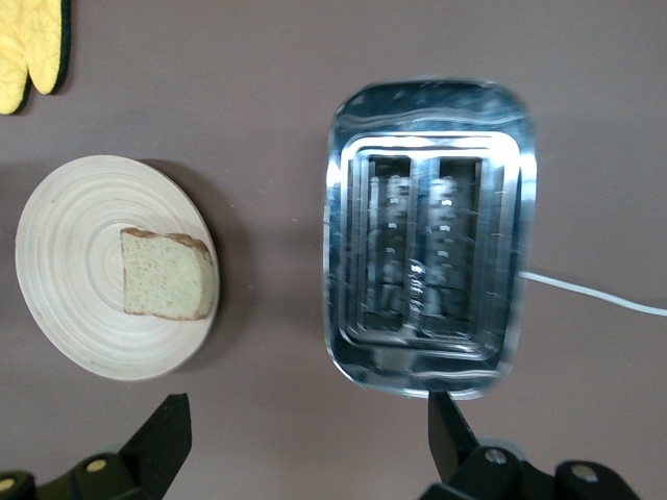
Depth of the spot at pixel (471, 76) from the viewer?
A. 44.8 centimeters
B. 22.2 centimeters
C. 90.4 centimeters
A. 44.8 centimeters
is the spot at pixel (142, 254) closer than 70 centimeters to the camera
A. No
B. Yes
B. Yes
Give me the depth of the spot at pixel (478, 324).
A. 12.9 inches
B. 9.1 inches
A. 12.9 inches
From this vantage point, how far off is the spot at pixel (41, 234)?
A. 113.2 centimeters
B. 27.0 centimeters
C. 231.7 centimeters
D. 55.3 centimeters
D. 55.3 centimeters
